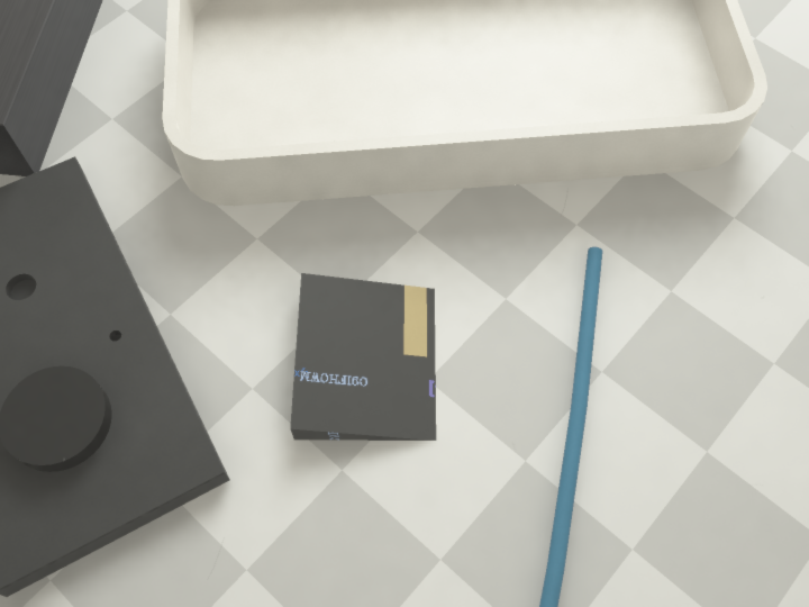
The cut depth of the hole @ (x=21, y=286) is 0.2 in.
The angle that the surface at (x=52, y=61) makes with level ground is 90°.
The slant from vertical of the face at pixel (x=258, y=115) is 90°.
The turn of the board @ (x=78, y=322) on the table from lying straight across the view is 61°.
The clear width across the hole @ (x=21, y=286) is 0.5 in.
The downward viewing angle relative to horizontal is 62°.
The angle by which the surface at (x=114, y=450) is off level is 0°.
